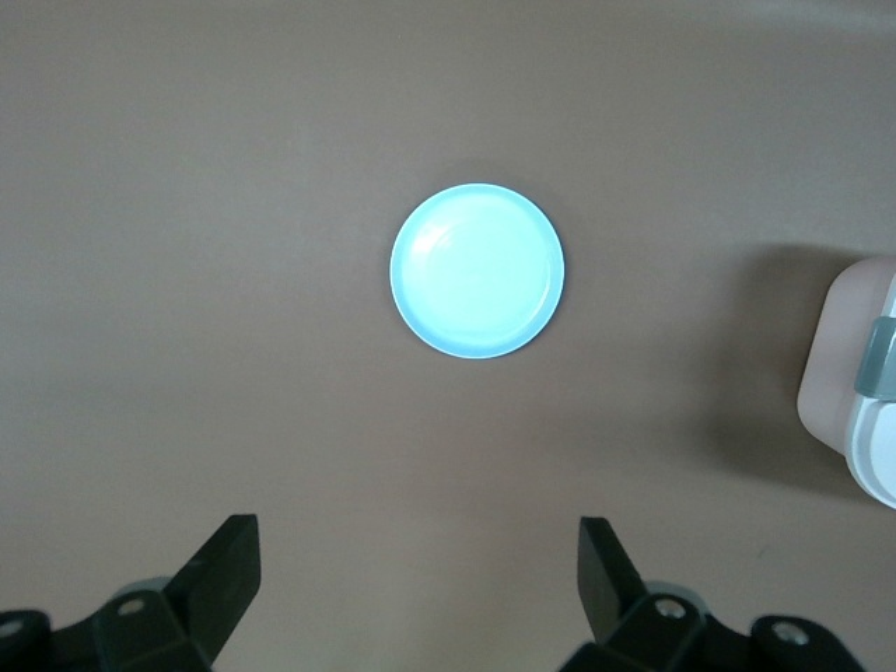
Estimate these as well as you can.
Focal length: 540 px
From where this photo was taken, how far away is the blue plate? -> 58.8 centimeters
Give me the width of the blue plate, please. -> 18.5 centimeters
